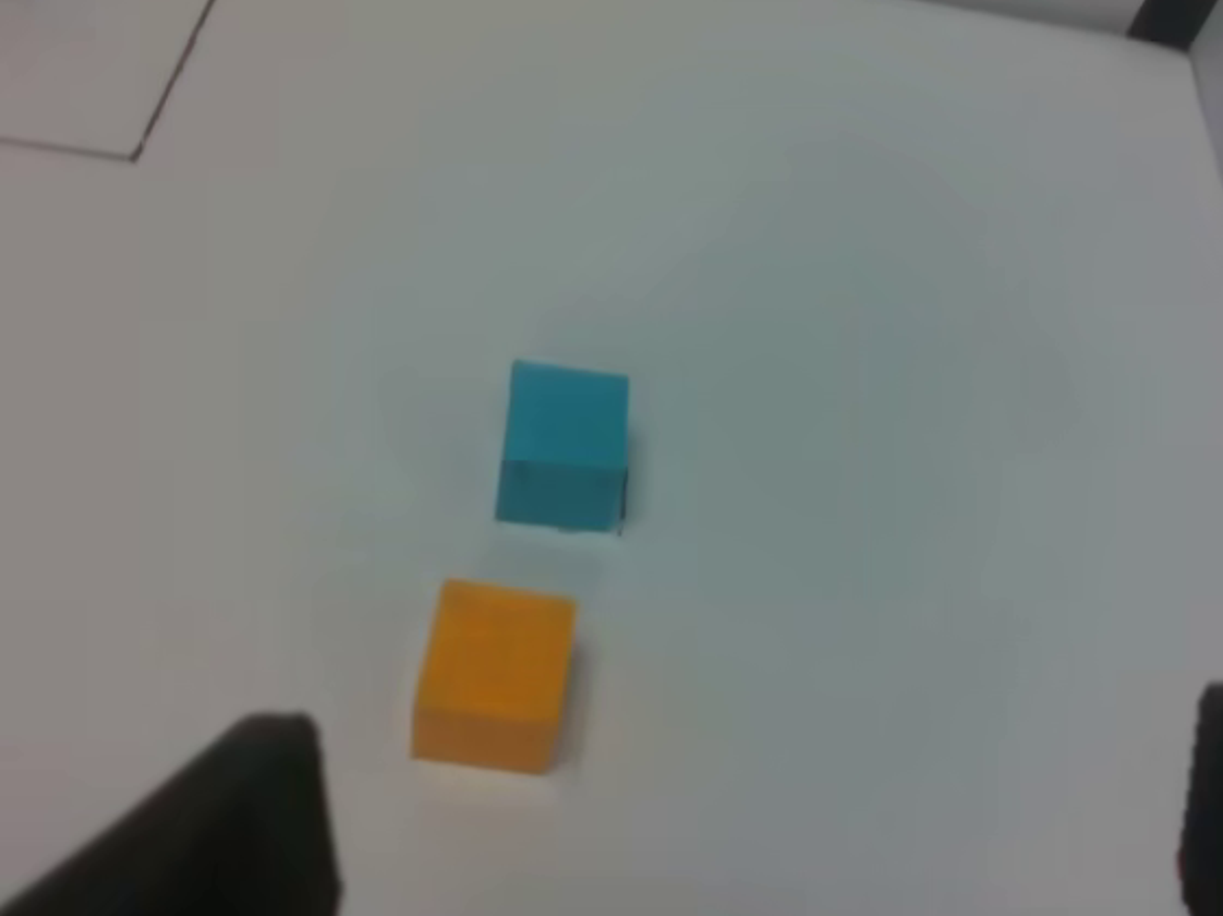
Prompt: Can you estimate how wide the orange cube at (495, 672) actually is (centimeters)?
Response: About 4.2 cm.

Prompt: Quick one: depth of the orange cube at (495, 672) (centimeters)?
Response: About 37.4 cm.

